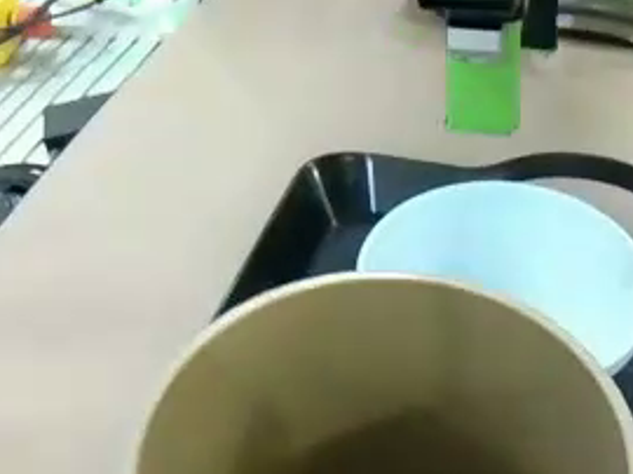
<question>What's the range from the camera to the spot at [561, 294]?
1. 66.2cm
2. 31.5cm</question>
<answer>2.</answer>
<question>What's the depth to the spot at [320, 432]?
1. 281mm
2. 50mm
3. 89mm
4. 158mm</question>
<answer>4.</answer>
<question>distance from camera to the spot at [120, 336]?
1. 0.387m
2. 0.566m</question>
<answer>1.</answer>
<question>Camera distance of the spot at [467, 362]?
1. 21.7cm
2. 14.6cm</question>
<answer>2.</answer>
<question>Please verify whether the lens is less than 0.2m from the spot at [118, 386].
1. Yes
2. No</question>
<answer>2.</answer>
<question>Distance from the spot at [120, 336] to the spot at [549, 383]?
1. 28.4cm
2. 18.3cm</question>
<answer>1.</answer>
